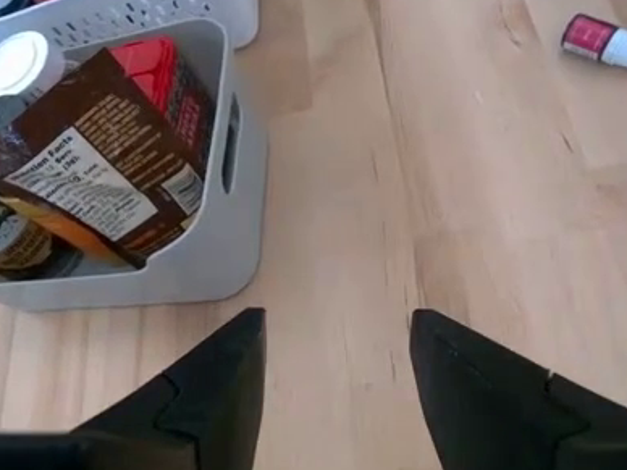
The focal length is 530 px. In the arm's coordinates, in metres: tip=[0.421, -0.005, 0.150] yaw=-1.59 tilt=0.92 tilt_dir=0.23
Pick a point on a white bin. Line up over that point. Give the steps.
White bin: at (201, 270)
Spot straight below the gripper: (422, 450)
Offset right in the image ≈ -0.090 m
Offset up in the image ≈ 0.079 m
Image right, in the arm's axes = (cos(yaw), sin(yaw)) = (cos(-1.59), sin(-1.59)) = (-0.019, -1.000)
Image up, in the arm's axes = (-sin(yaw), cos(yaw)) = (1.000, -0.019)
Move = offset right × image right + offset up × image up = -0.090 × (-0.019, -1.000) + 0.079 × (1.000, -0.019) = (0.081, 0.088) m
Target = tip + move = (0.421, -0.005) + (0.081, 0.088) = (0.502, 0.083) m
Distance to move = √(0.081² + 0.088²) = 0.120 m
Already lined up (within 0.02 m)? 0.120 ≥ 0.02, so no
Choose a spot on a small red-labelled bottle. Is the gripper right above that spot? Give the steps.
Small red-labelled bottle: at (597, 39)
Spot straight below the gripper: (422, 450)
Offset right in the image ≈ 0.121 m
Offset up in the image ≈ 0.196 m
Image right, in the arm's axes = (cos(yaw), sin(yaw)) = (cos(-1.59), sin(-1.59)) = (-0.019, -1.000)
Image up, in the arm's axes = (-sin(yaw), cos(yaw)) = (1.000, -0.019)
Move = offset right × image right + offset up × image up = 0.121 × (-0.019, -1.000) + 0.196 × (1.000, -0.019) = (0.194, -0.125) m
Target = tip + move = (0.421, -0.005) + (0.194, -0.125) = (0.615, -0.130) m
Distance to move = √(0.194² + (-0.125)²) = 0.231 m
Lined up (within 0.02 m)? 0.231 ≥ 0.02, so no
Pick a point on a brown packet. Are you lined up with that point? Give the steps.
Brown packet: at (89, 157)
Spot straight below the gripper: (422, 450)
Offset right in the image ≈ -0.124 m
Offset up in the image ≈ 0.119 m
Image right, in the arm's axes = (cos(yaw), sin(yaw)) = (cos(-1.59), sin(-1.59)) = (-0.019, -1.000)
Image up, in the arm's axes = (-sin(yaw), cos(yaw)) = (1.000, -0.019)
Move = offset right × image right + offset up × image up = -0.124 × (-0.019, -1.000) + 0.119 × (1.000, -0.019) = (0.121, 0.122) m
Target = tip + move = (0.421, -0.005) + (0.121, 0.122) = (0.542, 0.117) m
Distance to move = √(0.121² + 0.122²) = 0.172 m
Lined up (within 0.02 m)? 0.172 ≥ 0.02, so no
